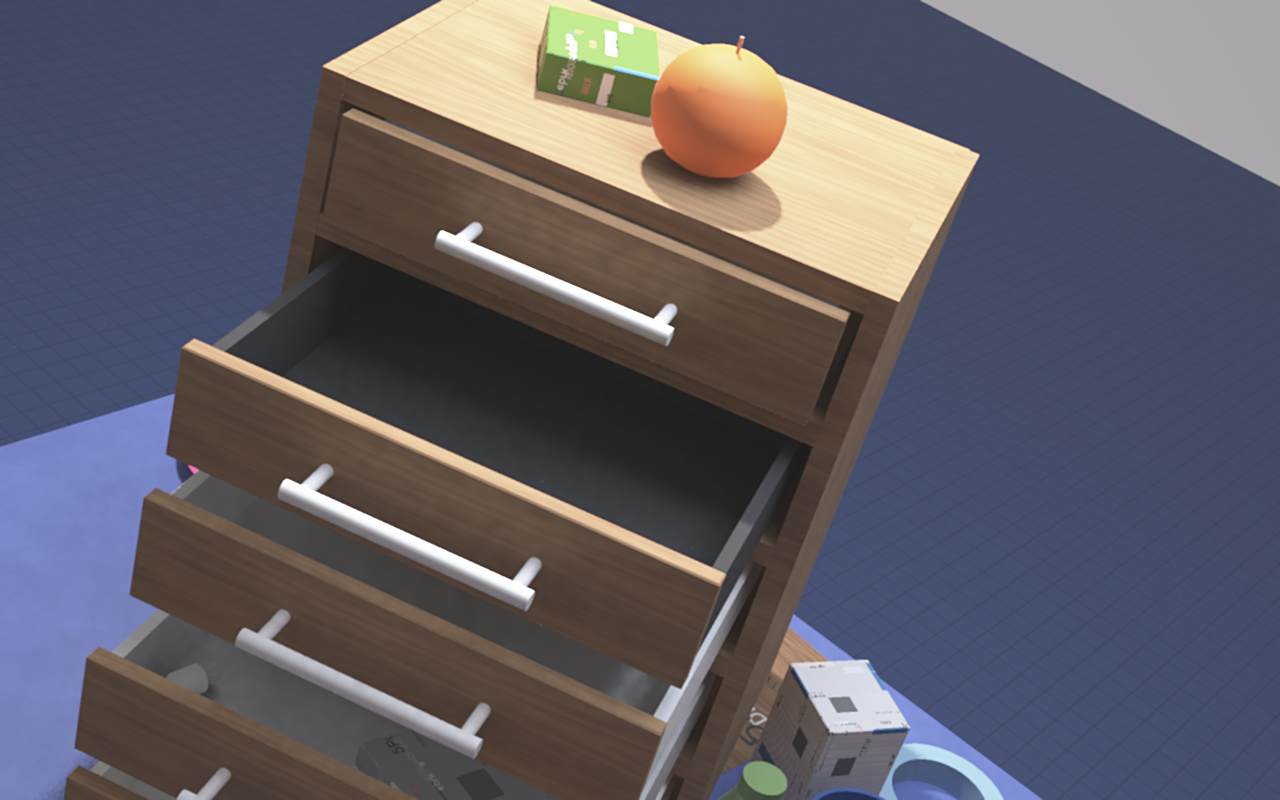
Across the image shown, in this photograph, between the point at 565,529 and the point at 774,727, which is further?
the point at 774,727

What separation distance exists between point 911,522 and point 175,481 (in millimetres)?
2088

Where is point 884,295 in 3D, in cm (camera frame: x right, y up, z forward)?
(13.5, 5.8, 97.4)

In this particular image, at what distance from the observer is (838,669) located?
1.262m

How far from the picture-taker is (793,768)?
4.090 feet

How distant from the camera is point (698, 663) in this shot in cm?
100.8

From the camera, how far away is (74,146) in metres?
3.674

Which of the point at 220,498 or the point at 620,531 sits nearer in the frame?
the point at 620,531

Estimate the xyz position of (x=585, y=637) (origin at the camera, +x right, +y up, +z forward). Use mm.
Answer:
(-29, -127, 941)

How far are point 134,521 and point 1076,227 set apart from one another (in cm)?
378.5

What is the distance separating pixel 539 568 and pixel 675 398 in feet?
0.895

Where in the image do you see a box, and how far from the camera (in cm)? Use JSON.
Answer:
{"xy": [832, 729], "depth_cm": 120.5}

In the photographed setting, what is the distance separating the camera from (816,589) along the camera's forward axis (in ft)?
10.039

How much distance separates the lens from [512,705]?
37.61 inches

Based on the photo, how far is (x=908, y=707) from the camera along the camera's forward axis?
4.752 feet

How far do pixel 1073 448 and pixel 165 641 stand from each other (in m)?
2.921

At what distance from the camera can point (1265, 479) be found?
3846 mm

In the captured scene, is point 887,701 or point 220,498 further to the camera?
point 887,701
